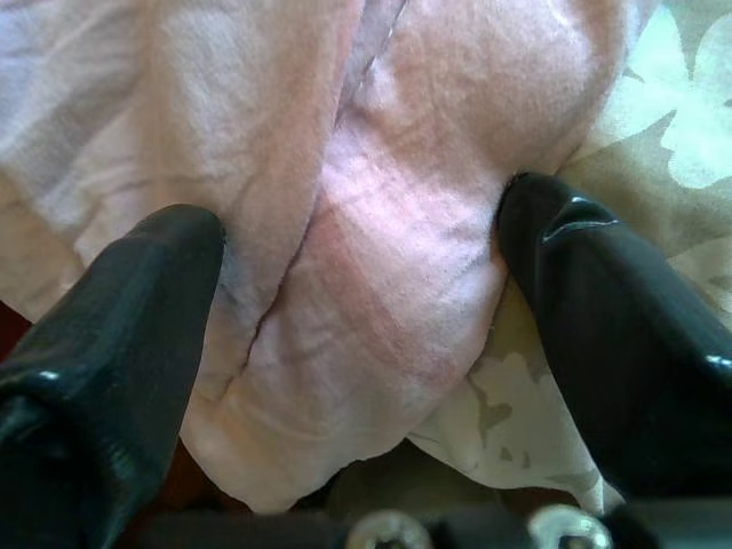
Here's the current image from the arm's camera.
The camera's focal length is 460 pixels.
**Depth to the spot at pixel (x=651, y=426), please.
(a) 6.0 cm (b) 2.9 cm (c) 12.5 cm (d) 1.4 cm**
(a) 6.0 cm

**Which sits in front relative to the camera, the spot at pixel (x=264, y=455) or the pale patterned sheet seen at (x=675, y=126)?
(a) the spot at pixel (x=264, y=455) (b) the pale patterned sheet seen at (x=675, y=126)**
(b) the pale patterned sheet seen at (x=675, y=126)

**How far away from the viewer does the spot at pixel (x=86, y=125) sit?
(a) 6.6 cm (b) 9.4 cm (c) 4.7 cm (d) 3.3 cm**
(b) 9.4 cm

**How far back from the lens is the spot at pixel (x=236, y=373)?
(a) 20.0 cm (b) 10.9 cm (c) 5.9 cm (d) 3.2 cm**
(b) 10.9 cm

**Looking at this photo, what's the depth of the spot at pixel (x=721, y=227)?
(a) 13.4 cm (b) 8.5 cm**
(b) 8.5 cm

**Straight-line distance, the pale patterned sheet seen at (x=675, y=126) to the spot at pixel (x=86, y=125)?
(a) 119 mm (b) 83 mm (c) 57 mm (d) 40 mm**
(a) 119 mm

